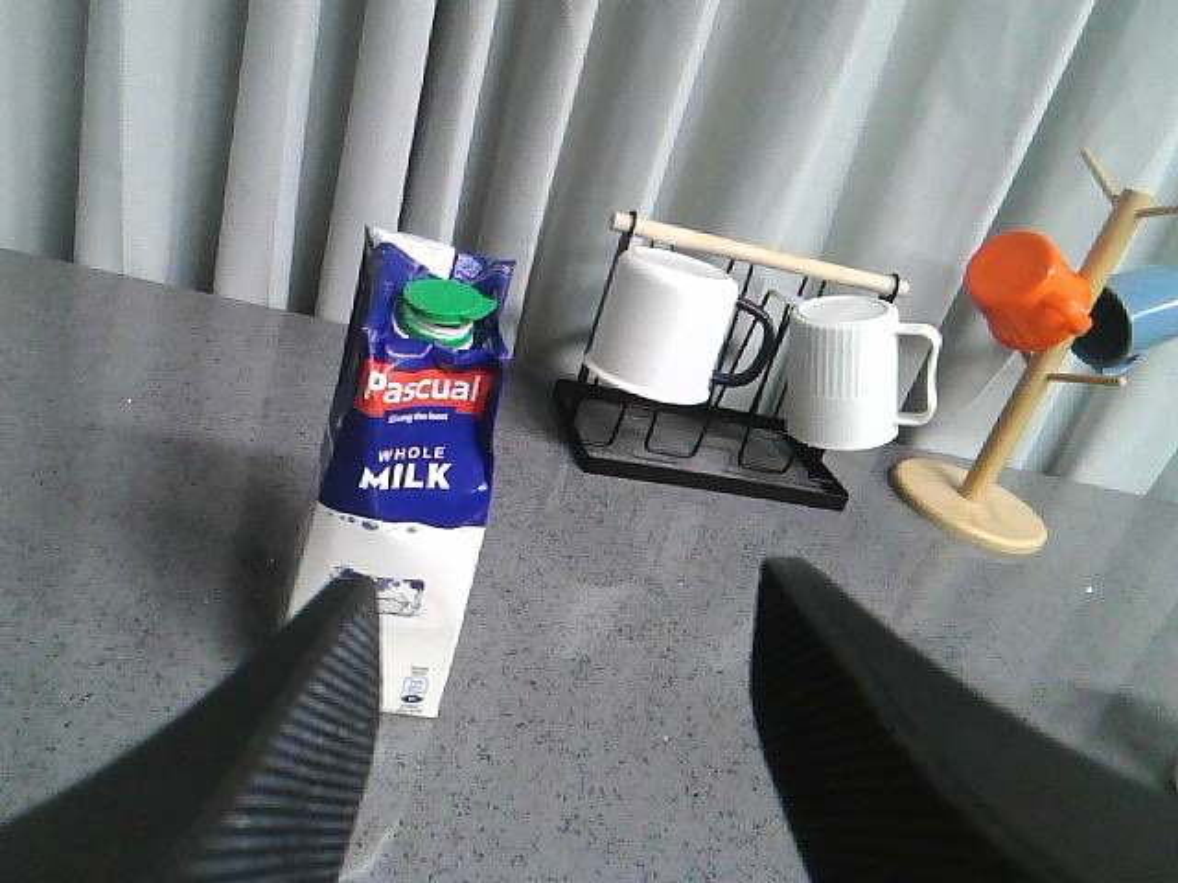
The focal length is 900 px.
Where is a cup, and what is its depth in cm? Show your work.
Pixel: (843, 339)
Opposite edges: (859, 447), (865, 296)
Size in pixels = √((865 − 859)² + (447 − 296)²) = 151 px
True size ≈ 11.4 cm
Depth = focal length × true size / size in pixels = 900 × 11.4 / 151 = 67.9 cm
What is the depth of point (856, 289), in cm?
72.3
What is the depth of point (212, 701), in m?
0.084
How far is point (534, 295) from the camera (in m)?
0.832
